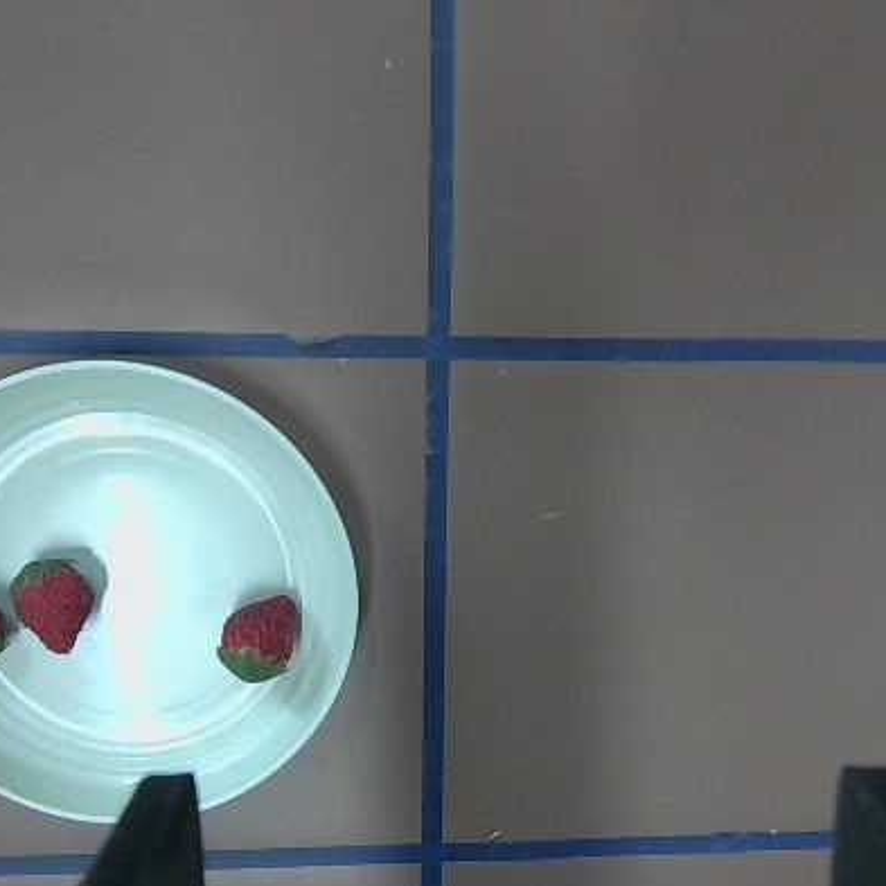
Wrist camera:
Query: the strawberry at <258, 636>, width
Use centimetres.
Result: Around 3.0 cm across.
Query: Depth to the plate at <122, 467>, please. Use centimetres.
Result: 44.0 cm from the camera.
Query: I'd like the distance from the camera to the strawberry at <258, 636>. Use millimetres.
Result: Its depth is about 434 mm.
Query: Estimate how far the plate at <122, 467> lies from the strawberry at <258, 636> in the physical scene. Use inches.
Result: Roughly 3.6 in.
